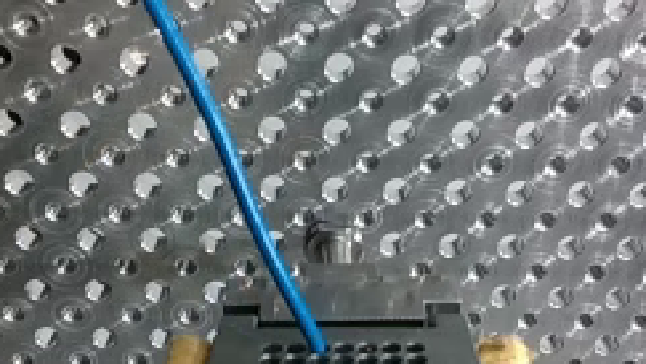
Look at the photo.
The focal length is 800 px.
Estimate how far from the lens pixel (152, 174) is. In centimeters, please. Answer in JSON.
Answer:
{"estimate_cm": 25.5}
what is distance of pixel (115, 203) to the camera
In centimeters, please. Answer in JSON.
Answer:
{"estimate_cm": 25.9}
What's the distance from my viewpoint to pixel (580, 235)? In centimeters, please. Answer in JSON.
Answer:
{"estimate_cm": 26.5}
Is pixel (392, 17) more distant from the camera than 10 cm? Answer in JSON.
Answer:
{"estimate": true}
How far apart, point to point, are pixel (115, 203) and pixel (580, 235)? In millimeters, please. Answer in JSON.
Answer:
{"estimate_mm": 153}
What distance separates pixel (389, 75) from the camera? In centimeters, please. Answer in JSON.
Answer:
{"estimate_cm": 24.2}
